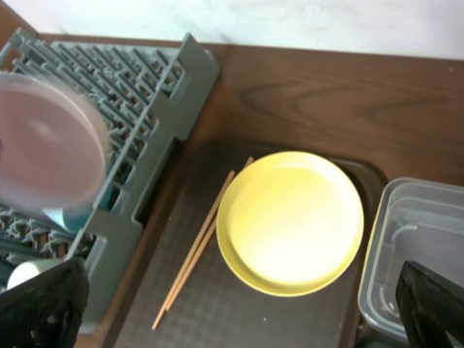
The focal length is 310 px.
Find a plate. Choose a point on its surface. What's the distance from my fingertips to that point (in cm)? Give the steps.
Where the fingertips would meet: at (237, 287), depth ≈ 9.5 cm
Plate: at (291, 209), depth ≈ 41.6 cm
Forward = object depth − fingertip depth = 41.6 − 9.5 = 32.1 cm
Right of the fingertips ≈ 7.1 cm
Down from the fingertips ≈ 1.4 cm
Straight-line distance = √(forward² + right² + down²) = √(32.1² + 7.1² + 1.4²) = 32.9 cm
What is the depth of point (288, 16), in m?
0.48
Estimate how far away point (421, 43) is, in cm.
42.7
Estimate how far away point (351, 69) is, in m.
0.47
